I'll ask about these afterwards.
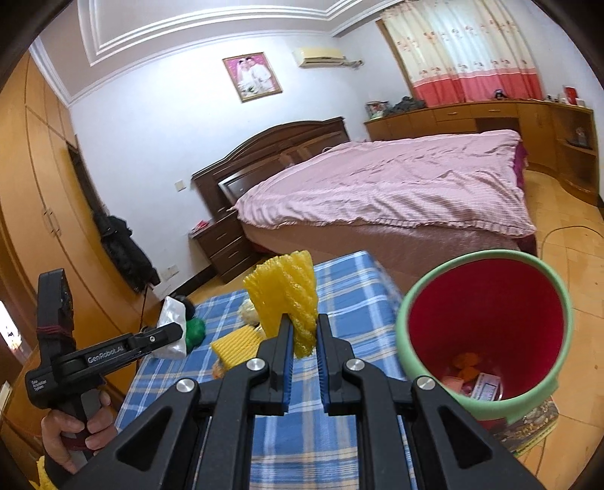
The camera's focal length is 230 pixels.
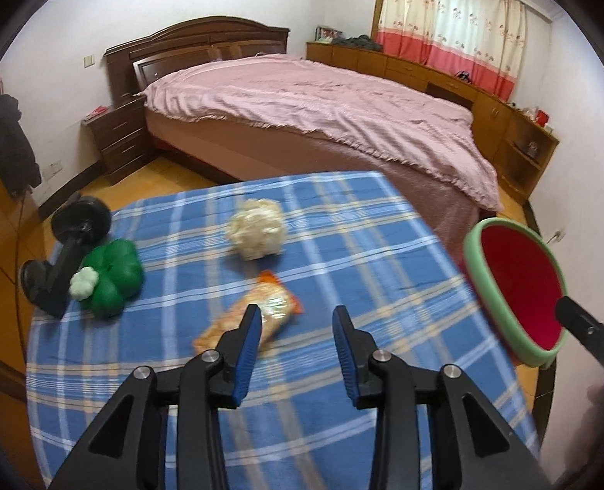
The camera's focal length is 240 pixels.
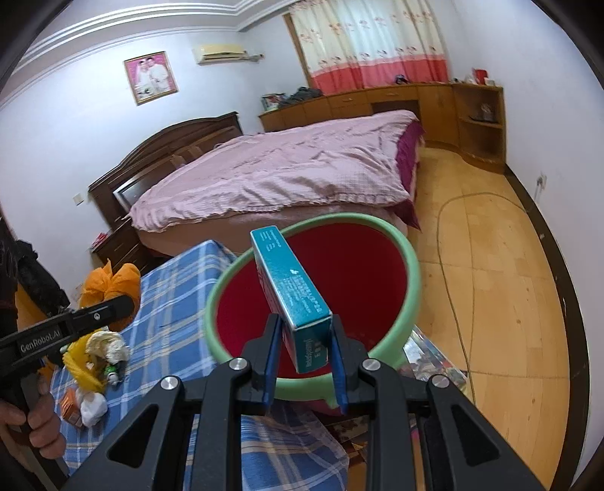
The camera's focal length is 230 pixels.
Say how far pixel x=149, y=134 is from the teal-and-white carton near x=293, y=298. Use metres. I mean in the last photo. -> 2.640 metres
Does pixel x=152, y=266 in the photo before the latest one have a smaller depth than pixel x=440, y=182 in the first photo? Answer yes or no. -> yes
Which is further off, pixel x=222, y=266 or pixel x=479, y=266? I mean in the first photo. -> pixel x=222, y=266
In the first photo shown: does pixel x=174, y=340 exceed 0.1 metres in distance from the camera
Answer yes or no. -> yes
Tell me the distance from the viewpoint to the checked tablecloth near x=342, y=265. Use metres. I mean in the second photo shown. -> 0.242 metres
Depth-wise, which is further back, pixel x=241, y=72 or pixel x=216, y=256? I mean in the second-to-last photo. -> pixel x=241, y=72
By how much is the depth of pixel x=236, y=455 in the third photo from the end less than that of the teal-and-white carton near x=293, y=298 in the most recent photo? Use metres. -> 0.067 metres
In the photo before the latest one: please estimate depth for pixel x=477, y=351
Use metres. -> 0.175 metres
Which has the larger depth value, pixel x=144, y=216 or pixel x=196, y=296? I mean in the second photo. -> pixel x=144, y=216
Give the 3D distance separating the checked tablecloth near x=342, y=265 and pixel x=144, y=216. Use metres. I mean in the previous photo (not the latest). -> 0.263 metres
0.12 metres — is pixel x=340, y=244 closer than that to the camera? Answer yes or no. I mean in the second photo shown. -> no
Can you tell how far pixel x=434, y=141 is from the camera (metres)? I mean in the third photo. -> 2.062 metres
